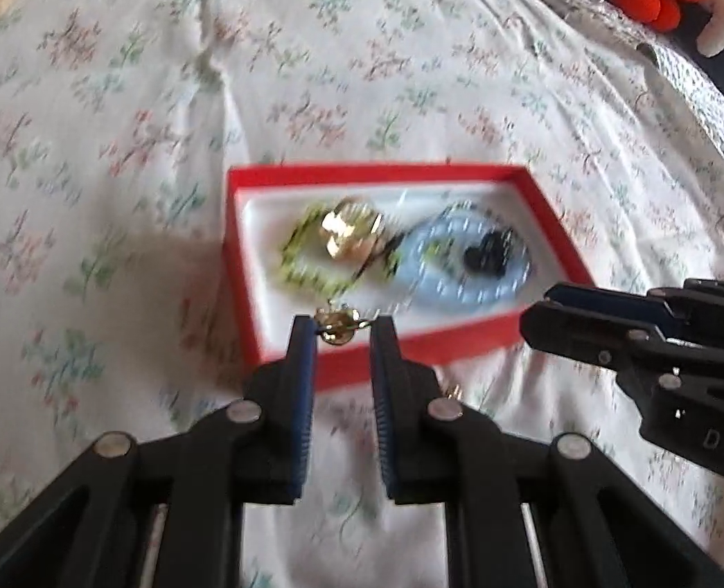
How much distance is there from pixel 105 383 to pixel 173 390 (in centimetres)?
3.2

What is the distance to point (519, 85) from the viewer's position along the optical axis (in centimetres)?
37.6

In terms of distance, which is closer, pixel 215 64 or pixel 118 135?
pixel 118 135

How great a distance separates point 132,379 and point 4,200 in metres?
0.14

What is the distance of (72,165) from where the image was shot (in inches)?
8.00

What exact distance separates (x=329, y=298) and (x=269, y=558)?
0.12 m

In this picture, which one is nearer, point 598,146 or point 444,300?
point 444,300

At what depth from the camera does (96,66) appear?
9.70 inches

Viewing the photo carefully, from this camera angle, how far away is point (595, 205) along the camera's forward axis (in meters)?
0.33

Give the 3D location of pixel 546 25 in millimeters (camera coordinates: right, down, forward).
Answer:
(244, -329, 426)

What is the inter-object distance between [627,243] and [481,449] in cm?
33.3

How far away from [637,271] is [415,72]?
26.2 cm

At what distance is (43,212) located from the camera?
0.19 m

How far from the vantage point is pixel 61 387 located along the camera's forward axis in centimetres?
15.7

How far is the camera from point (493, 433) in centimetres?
7.3

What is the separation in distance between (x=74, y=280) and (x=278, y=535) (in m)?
0.15

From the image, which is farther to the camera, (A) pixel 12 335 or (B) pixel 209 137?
(B) pixel 209 137

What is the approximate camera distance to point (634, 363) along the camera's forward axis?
0.11 m

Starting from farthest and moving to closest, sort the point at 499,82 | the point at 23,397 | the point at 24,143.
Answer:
the point at 499,82, the point at 24,143, the point at 23,397

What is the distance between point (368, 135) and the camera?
0.28 meters

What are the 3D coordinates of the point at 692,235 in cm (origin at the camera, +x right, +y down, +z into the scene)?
(35.9, -4.6, 35.7)

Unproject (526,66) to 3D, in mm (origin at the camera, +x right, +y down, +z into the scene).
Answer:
(185, -241, 393)

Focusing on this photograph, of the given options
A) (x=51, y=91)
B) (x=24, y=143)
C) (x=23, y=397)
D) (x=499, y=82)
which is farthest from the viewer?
(x=499, y=82)
